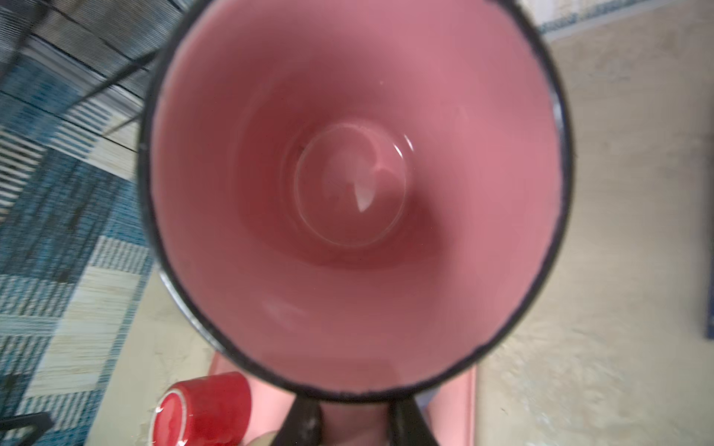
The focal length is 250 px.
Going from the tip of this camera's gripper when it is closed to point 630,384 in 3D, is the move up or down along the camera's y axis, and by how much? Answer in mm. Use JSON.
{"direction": "down", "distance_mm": 69}

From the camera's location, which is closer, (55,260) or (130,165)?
(55,260)

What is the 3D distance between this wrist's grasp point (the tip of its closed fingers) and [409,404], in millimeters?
38

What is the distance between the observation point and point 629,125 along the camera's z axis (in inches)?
9.84

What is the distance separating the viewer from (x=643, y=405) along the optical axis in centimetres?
18.8

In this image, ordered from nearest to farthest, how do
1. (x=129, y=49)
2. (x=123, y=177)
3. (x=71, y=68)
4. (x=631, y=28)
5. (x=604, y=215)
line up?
(x=604, y=215), (x=631, y=28), (x=129, y=49), (x=71, y=68), (x=123, y=177)

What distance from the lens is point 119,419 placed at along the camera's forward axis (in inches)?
19.36

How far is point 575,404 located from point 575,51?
35.6 centimetres

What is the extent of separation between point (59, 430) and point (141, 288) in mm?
296

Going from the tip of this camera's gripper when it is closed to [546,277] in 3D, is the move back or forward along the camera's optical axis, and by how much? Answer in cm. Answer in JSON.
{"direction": "back", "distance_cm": 3.7}

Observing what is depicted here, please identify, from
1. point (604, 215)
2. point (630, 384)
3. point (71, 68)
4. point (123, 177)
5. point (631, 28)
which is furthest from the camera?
point (123, 177)

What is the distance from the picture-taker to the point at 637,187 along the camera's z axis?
23.1cm

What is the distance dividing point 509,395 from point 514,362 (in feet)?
0.087

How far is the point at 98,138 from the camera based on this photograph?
606mm

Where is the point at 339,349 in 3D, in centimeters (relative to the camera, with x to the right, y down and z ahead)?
(-0.4, 3.3, 6.9)

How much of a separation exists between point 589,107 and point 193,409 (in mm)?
550

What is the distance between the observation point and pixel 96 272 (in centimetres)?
59.8

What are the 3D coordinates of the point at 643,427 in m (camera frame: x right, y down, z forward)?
(0.215, 0.144, 0.185)

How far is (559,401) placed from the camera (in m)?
0.210

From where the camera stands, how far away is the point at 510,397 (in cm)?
22.5

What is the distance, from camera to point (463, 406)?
0.236 meters

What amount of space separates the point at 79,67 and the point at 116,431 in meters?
0.701

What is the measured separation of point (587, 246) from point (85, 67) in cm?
90.2

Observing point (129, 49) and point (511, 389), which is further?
point (129, 49)

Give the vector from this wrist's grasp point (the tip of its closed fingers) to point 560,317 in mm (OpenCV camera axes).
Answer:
(189, 33, 132)

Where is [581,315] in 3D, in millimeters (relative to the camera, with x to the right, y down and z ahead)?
(202, 79, 221)

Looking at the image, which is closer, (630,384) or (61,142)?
(630,384)
